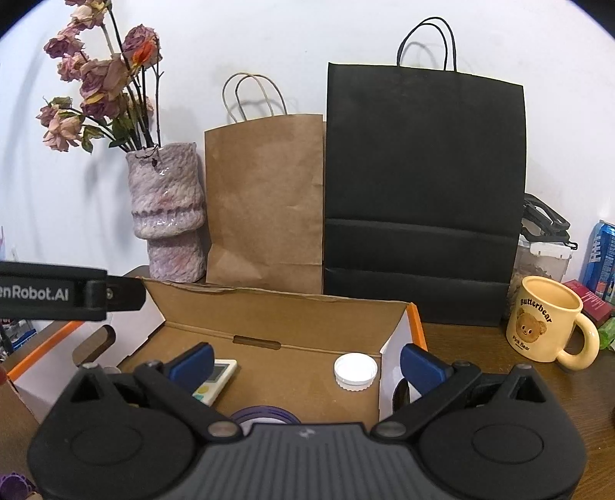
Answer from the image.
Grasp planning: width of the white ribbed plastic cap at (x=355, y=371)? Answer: The white ribbed plastic cap at (x=355, y=371): about 42 millimeters.
